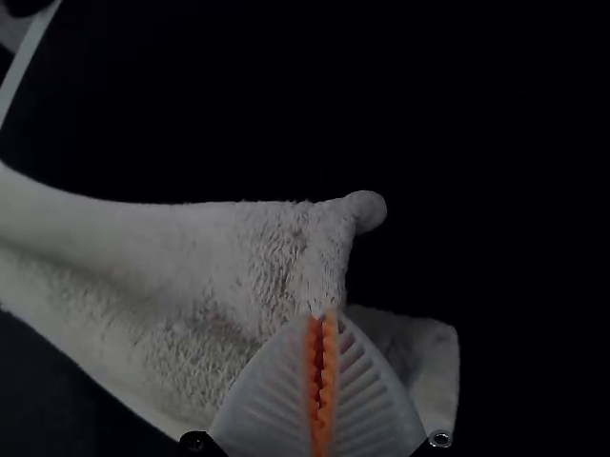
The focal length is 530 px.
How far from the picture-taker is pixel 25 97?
0.599 metres

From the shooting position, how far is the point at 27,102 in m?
0.585

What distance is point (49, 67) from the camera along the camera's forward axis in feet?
1.899

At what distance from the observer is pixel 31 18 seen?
0.830 meters

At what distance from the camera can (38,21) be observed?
79.6cm

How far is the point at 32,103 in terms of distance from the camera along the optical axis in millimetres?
566
